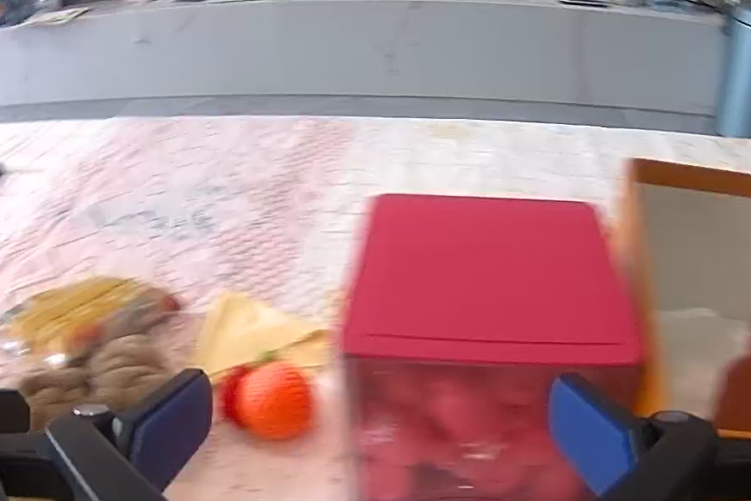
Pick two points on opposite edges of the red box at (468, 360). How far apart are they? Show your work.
True span ≈ 11.1 cm
Edge pixels: (343, 355), (640, 369)
Span in pixels = sqrt((640 - 343)^2 + (369 - 355)^2) = 297 px
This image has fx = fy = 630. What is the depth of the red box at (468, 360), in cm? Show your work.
Distance from the camera = focal length * true span / span in pixels = 630 * 11.1 / 297 = 23.5 cm
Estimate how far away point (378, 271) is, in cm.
26.5
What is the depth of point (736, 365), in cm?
26.2
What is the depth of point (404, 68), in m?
1.801
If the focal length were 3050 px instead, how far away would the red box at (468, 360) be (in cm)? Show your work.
Distance from the camera = focal length * true span / span in pixels = 3050 * 11.1 / 297 = 114.0 cm
